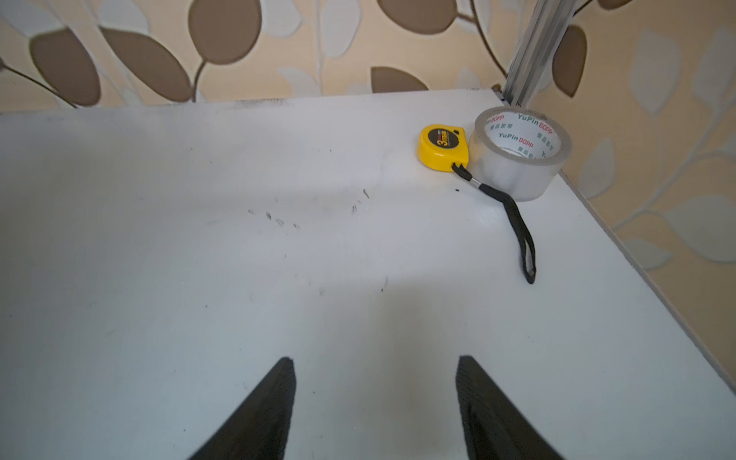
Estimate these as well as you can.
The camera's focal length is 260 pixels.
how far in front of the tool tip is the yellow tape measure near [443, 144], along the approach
About 22.6 centimeters, forward only.
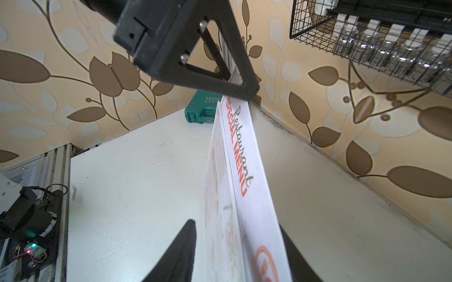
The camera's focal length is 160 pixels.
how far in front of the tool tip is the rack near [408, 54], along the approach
About 14.1 centimeters, forward only.
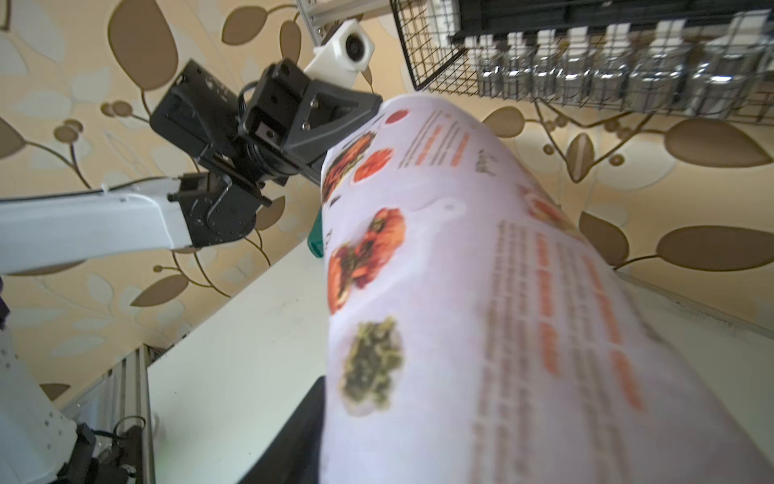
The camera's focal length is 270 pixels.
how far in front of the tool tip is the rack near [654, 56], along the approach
About 13.4 centimeters, forward only.
